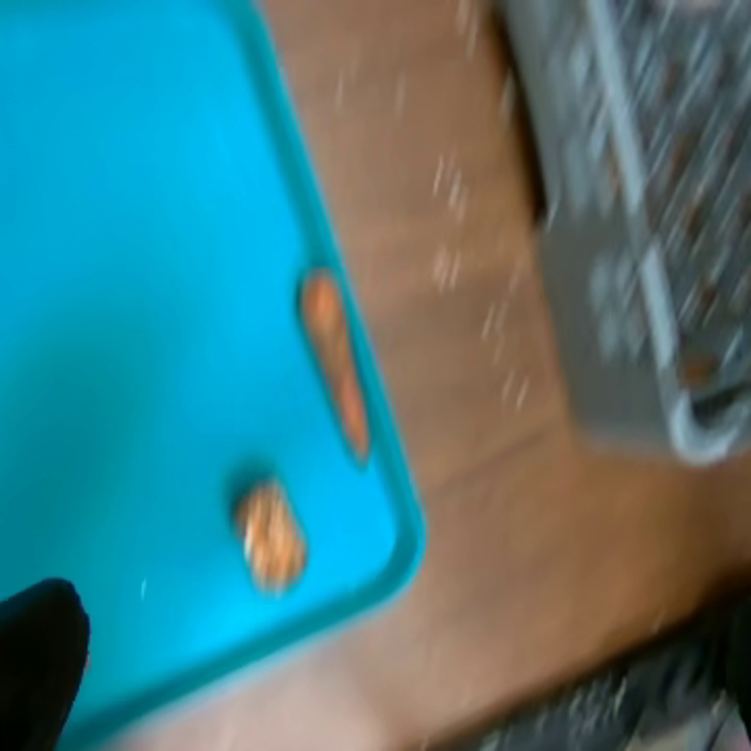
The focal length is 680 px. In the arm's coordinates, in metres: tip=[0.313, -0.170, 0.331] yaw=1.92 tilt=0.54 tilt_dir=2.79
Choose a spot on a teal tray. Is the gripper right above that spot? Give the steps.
Teal tray: pixel (36, 228)
Going straight down, the gripper lands at: (205, 402)
Offset right in the image ≈ -0.090 m
Offset up in the image ≈ 0.099 m
Image right, in the arm's axes = (cos(yaw), sin(yaw)) = (cos(1.92), sin(1.92)) = (-0.342, 0.940)
Image up, in the arm's axes = (-sin(yaw), cos(yaw)) = (-0.940, -0.342)
Move = offset right × image right + offset up × image up = -0.090 × (-0.342, 0.940) + 0.099 × (-0.940, -0.342) = (-0.062, -0.118) m
Target = tip + move = (0.313, -0.170) + (-0.062, -0.118) = (0.251, -0.288) m
Length of the move = √((-0.062)² + (-0.118)²) = 0.133 m
Lined up (within 0.02 m)? 0.133 ≥ 0.02, so no
